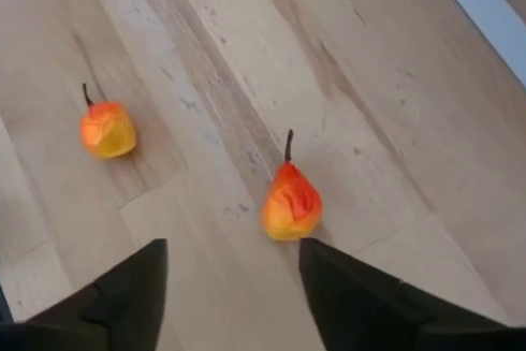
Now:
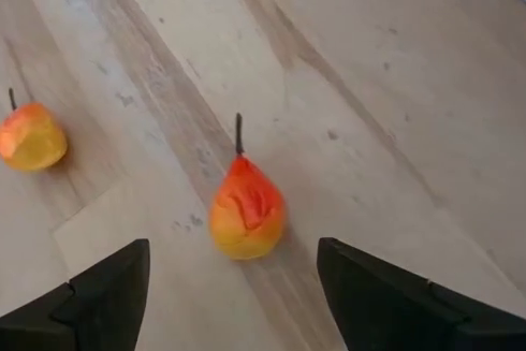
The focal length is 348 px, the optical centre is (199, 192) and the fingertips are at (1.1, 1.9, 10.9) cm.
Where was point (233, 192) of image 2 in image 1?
[285, 190]
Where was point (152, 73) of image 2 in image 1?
[213, 85]
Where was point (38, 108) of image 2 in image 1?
[118, 106]
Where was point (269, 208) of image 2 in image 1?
[312, 205]
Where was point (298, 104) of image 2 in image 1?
[333, 125]
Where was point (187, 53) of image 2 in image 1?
[244, 71]
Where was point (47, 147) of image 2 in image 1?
[124, 139]
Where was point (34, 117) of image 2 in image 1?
[116, 114]
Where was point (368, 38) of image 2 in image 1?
[390, 78]
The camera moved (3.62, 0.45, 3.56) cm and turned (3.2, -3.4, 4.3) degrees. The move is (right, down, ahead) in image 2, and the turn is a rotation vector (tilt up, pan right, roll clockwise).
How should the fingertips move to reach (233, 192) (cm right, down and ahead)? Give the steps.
In image 1: (285, 190)
Lens distortion: small
Without the rotation = (285, 190) rotated by (-3.2, 3.4, -4.3) degrees = (308, 202)
Disparity in x = 308 - 233 = 75 px
Pixels from centre = 308 - 199 = 109 px
Depth = (focal length * move right - pixels from centre * move ahead) / disparity = (348 * 3.62 - 109 * 3.56) / 75 = (1259.76 - 388.04) / 75 = 871.72 / 75 = 11.6 cm
Right of the camera = (x - centre x) * depth / focal length = (233 - 199) * 11.6 / 348 = 1.1 cm
Down from the camera = (y - centre y) * depth / focal length = (192 - 192) * 11.6 / 348 = 0.0 cm
Offset = (right, down, depth) - fingertips = (1.1, 0.0, 11.6) - (1.1, 1.9, 10.9) = (0.0, -1.9, 0.7) cm
Between the fingers? maybe
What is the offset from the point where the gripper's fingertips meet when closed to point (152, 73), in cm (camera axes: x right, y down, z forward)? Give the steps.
In image 1: (213, 85)
Lens distortion: small
Without the rotation = (213, 85) rotated by (-3.2, 3.4, -4.3) degrees = (226, 104)
Disparity in x = 226 - 152 = 74 px
Pixels from centre = 226 - 199 = 27 px
Depth = (focal length * move right - pixels from centre * move ahead) / disparity = (348 * 3.62 - 27 * 3.56) / 74 = (1259.76 - 96.12) / 74 = 1163.64 / 74 = 15.7 cm
Right of the camera = (x - centre x) * depth / focal length = (152 - 199) * 15.7 / 348 = -2.1 cm
Down from the camera = (y - centre y) * depth / focal length = (73 - 192) * 15.7 / 348 = -5.4 cm
Offset = (right, down, depth) - fingertips = (-2.1, -5.4, 15.7) - (1.1, 1.9, 10.9) = (-3.2, -7.3, 4.8) cm
Between the fingers? no
